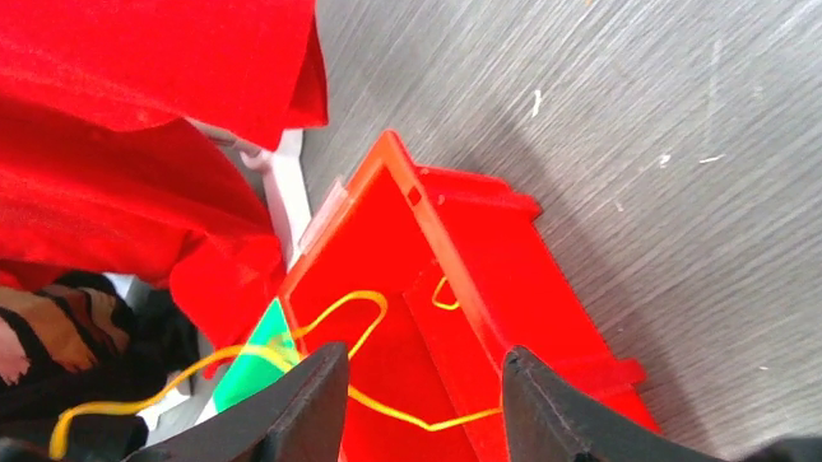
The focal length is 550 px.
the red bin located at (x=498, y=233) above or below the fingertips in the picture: above
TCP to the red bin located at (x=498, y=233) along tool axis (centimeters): 8.8
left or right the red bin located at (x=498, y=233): right
